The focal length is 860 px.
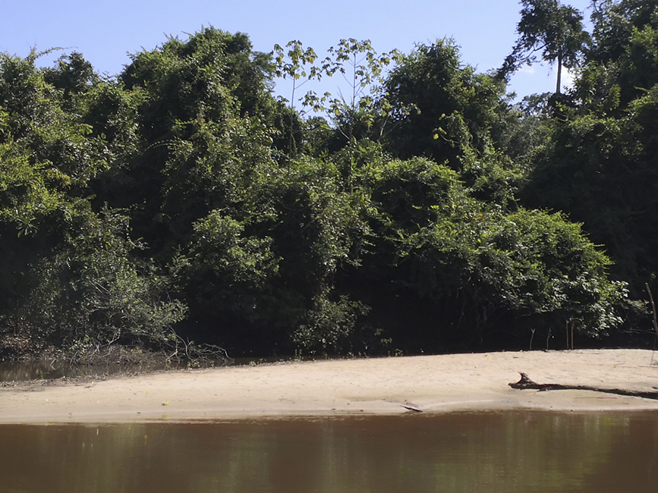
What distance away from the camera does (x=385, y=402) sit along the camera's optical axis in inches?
458

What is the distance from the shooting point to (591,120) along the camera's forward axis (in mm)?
22618

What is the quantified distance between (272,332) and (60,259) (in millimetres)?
4584

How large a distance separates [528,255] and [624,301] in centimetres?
299

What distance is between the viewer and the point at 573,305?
19344 millimetres

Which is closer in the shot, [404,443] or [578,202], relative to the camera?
[404,443]

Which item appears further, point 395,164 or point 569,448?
point 395,164

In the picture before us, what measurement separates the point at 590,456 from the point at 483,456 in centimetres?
112

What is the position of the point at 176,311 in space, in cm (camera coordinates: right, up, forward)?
(-305, -131, 1763)

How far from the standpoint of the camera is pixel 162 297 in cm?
1825

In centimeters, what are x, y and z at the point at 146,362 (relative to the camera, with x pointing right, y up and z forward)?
(-342, -220, 1652)

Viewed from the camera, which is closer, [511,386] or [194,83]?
[511,386]

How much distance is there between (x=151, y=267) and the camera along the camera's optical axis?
1841cm

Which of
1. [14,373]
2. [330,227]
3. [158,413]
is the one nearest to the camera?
[158,413]

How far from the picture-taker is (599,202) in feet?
73.8

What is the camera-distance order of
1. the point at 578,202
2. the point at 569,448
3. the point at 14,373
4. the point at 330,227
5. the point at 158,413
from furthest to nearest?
1. the point at 578,202
2. the point at 330,227
3. the point at 14,373
4. the point at 158,413
5. the point at 569,448

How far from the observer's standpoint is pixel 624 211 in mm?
22326

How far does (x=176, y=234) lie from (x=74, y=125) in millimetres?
3370

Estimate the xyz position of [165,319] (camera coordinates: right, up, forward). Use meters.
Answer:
(-3.18, -1.44, 17.21)

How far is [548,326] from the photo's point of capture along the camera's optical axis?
19.4m

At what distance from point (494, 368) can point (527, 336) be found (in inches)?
232

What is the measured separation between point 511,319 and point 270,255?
6.03 m

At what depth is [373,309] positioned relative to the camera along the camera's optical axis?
2089 cm
